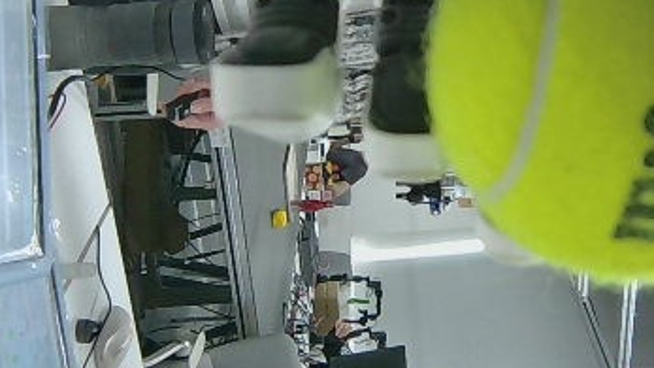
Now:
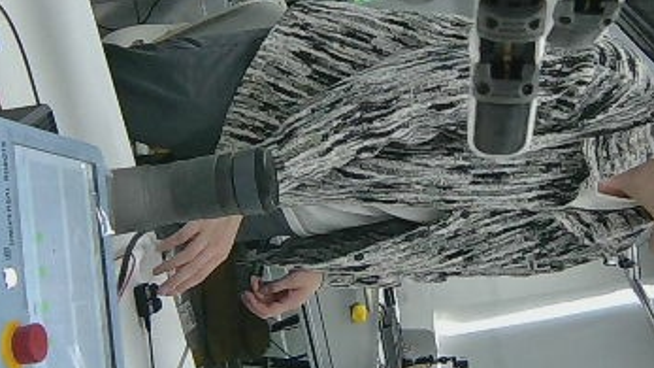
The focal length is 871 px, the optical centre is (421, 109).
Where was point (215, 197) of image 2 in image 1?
[152, 44]
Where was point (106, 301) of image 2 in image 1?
[37, 121]
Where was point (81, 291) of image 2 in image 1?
[14, 103]
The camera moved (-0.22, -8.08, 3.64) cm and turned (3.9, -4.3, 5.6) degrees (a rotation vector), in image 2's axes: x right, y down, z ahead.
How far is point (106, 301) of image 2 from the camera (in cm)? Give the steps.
Match in image 1: (37, 121)
Lens distortion: small
Without the rotation = (37, 121) rotated by (-3.9, 4.3, -5.6) degrees = (117, 213)
Parallax in y = 213 − 301 = -88 px
Pixels from centre = 213 − 109 = 104 px
Depth = (focal length × move down − pixels from centre × move ahead) / parallax = (871 × (-8.08) − 104 × 3.64) / (-88) = (-7037.68 − 378.56) / (-88) = -7416.24 / (-88) = 84.3 cm
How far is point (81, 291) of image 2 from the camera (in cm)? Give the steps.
Match in image 1: (14, 103)
Lens distortion: small
Without the rotation = (14, 103) rotated by (-3.9, 4.3, -5.6) degrees = (94, 197)
Parallax in y = 197 − 291 = -94 px
Pixels from centre = 197 − 109 = 88 px
Depth = (focal length × move down − pixels from centre × move ahead) / parallax = (871 × (-8.08) − 88 × 3.64) / (-94) = (-7037.68 − 320.32) / (-94) = -7358 / (-94) = 78.3 cm
